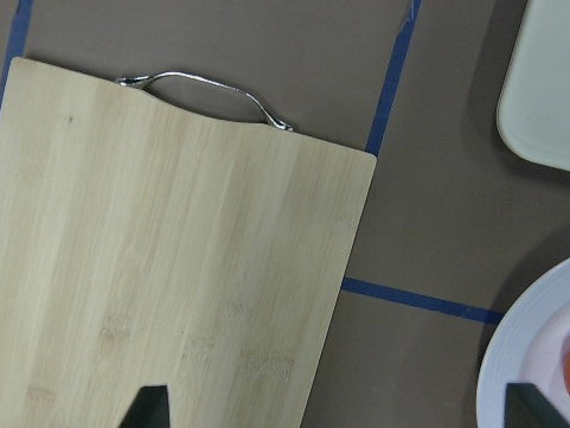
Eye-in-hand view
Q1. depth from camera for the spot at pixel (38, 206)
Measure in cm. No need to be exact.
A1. Approximately 36 cm.

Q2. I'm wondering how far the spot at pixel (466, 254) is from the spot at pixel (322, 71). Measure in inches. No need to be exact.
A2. I get 6 in.

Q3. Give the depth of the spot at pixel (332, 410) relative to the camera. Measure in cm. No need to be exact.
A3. It's about 40 cm away.

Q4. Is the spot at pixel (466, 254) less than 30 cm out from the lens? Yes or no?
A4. no

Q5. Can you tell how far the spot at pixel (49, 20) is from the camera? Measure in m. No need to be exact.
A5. It's 0.35 m away.

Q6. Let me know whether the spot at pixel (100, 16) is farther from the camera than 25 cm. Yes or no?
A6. yes

